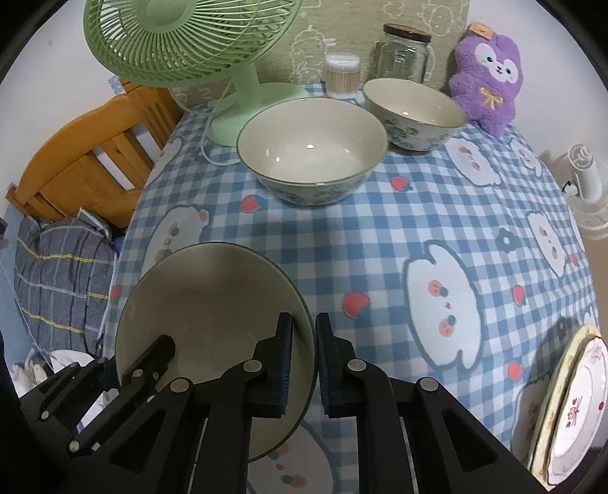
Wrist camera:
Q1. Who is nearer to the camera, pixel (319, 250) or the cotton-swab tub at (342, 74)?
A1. pixel (319, 250)

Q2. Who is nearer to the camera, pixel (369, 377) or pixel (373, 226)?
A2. pixel (369, 377)

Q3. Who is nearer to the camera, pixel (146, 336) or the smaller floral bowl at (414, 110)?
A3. pixel (146, 336)

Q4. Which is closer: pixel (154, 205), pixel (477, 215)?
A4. pixel (477, 215)

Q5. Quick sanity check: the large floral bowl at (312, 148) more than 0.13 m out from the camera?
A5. yep

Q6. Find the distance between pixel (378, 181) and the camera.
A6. 0.234 m

